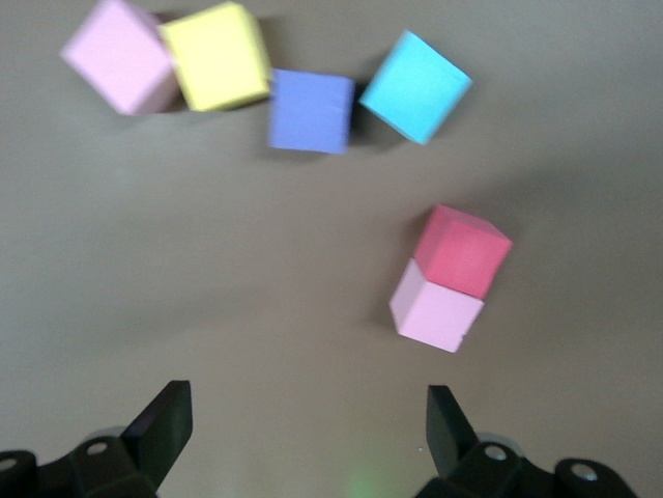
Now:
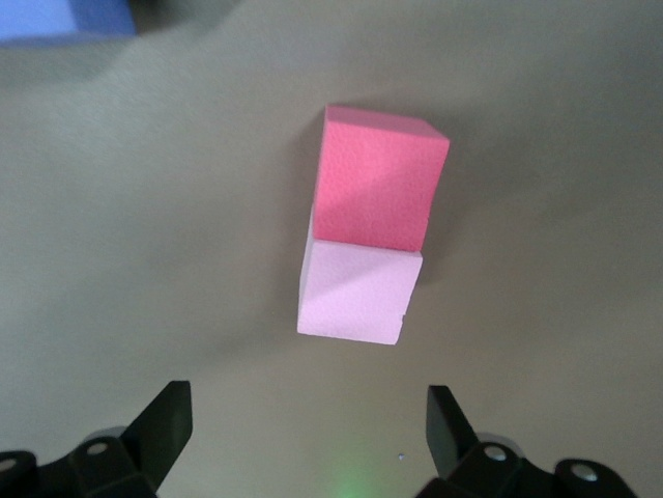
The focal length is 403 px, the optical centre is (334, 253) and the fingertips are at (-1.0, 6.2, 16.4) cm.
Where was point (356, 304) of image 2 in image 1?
[437, 322]
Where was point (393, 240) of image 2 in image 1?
[467, 289]
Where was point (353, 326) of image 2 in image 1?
[432, 336]
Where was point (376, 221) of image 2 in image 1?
[460, 277]
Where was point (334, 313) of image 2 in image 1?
[423, 325]
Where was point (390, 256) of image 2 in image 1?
[464, 298]
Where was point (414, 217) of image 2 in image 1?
[482, 278]
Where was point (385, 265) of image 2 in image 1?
[460, 302]
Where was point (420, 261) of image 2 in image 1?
[480, 304]
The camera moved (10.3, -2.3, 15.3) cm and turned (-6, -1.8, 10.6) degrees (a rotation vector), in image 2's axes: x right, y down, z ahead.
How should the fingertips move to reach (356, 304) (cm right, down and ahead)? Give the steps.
In image 1: (437, 322)
Lens distortion: small
Without the rotation = (437, 322) rotated by (6, 1.8, -10.6) degrees = (457, 259)
Disparity in x = 457 − 356 = 101 px
Pixels from centre = 457 − 334 = 123 px
Depth = (focal length × move right − pixels from centre × move ahead) / disparity = (403 × 10.3 − 123 × 15.3) / 101 = (4150.9 − 1881.9) / 101 = 2269 / 101 = 22.5 cm
Right of the camera = (x − centre x) × depth / focal length = (356 − 334) × 22.5 / 403 = 1.2 cm
Down from the camera = (y − centre y) × depth / focal length = (304 − 253) × 22.5 / 403 = 2.8 cm
From the fingertips = (right, down, depth) − fingertips = (1.2, 2.8, 22.5) − (-1.0, 6.2, 16.4) = (2.2, -3.4, 6.1) cm
If I closed now, would that point be between the fingertips? no
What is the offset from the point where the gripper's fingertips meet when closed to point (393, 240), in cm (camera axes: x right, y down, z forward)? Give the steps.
In image 1: (467, 289)
Lens distortion: small
Without the rotation = (467, 289) rotated by (6, 1.8, -10.6) degrees = (482, 221)
Disparity in x = 482 − 393 = 89 px
Pixels from centre = 482 − 334 = 148 px
Depth = (focal length × move right − pixels from centre × move ahead) / disparity = (403 × 10.3 − 148 × 15.3) / 89 = (4150.9 − 2264.4) / 89 = 1886.5 / 89 = 21.2 cm
Right of the camera = (x − centre x) × depth / focal length = (393 − 334) × 21.2 / 403 = 3.1 cm
Down from the camera = (y − centre y) × depth / focal length = (240 − 253) × 21.2 / 403 = -0.7 cm
From the fingertips = (right, down, depth) − fingertips = (3.1, -0.7, 21.2) − (-1.0, 6.2, 16.4) = (4.1, -6.9, 4.8) cm
If I closed now, would that point be between the fingertips? no
